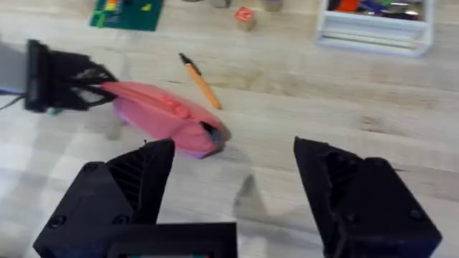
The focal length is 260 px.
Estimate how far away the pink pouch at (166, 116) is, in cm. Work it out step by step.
Physical span ≈ 22.3 cm
Edge pixels: (102, 86), (223, 143)
Span in the image = √((223 - 102)² + (143 - 86)²) = 134 px
Distance from the camera = focal length × physical span / span in the image = 260 × 22.3 / 134 = 43.3 cm
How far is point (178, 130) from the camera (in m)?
0.417
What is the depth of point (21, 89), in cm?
35.5
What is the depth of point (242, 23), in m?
0.514
